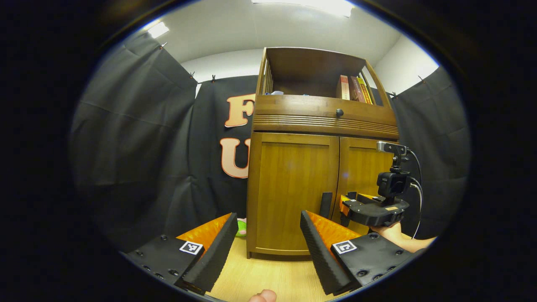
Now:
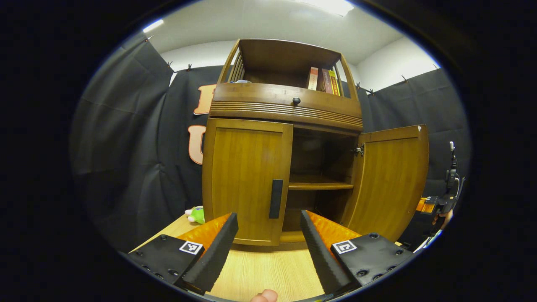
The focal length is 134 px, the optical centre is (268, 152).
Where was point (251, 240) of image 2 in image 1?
[292, 250]
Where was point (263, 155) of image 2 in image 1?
[312, 169]
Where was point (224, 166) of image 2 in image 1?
[272, 181]
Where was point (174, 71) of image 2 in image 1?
[198, 82]
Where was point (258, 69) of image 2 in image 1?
[286, 79]
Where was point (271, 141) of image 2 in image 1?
[318, 154]
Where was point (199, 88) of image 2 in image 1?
[228, 99]
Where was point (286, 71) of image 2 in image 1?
[315, 80]
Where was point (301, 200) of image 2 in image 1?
hidden
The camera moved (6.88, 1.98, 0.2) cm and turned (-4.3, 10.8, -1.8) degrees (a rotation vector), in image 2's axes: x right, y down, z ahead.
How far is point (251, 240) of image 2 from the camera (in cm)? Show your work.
Same point in image 1: (292, 250)
Lens distortion: too large to triangulate
Depth by eye ~ 41.7 cm
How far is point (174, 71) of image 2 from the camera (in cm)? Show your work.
Same point in image 1: (198, 82)
Lens distortion: too large to triangulate
Depth by eye ~ 81.4 cm
